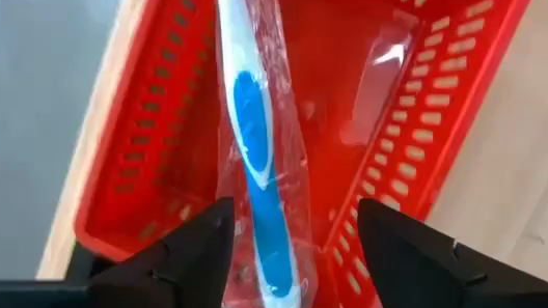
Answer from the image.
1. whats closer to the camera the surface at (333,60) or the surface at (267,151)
surface at (267,151)
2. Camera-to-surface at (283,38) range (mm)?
158
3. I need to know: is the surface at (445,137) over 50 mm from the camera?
yes
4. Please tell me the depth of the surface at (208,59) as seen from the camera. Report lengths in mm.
158
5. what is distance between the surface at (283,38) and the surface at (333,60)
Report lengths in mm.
25
